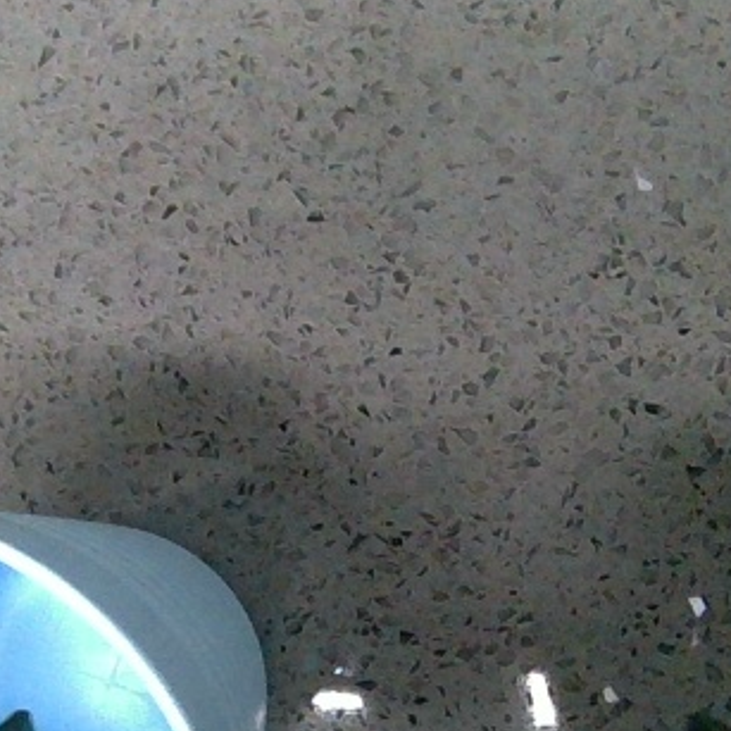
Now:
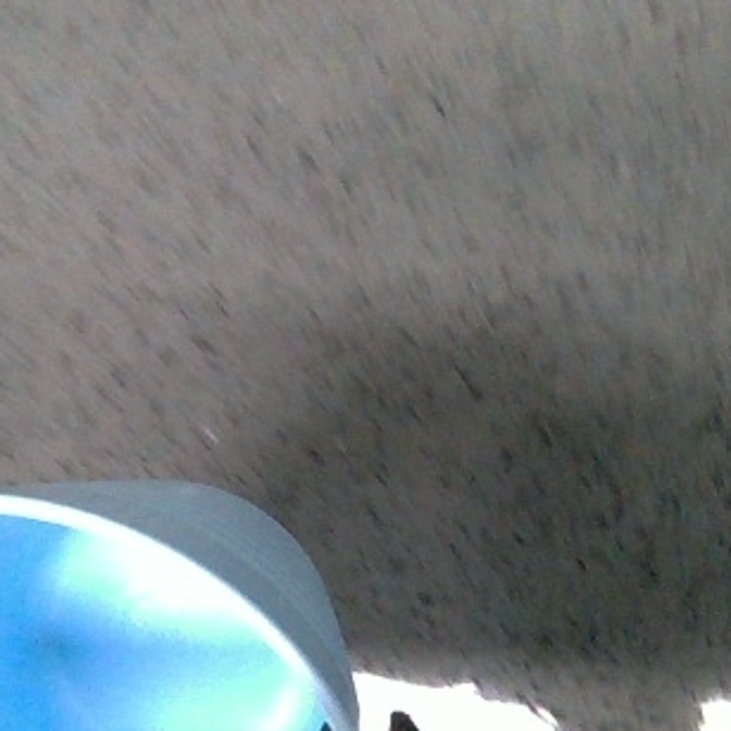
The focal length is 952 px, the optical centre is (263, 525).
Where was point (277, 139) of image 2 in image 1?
out of view
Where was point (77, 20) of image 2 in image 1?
out of view
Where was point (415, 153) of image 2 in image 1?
out of view
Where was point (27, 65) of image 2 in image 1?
out of view
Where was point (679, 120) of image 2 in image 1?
out of view
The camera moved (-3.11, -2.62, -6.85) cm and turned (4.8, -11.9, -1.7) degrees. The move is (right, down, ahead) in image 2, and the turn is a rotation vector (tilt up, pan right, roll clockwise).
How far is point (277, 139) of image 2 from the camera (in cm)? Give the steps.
Same point in image 1: out of view, so can't triangulate
Estimated depth ~ 25.1 cm
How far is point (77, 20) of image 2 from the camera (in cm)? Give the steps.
Same point in image 1: out of view, so can't triangulate
Estimated depth ~ 27.1 cm
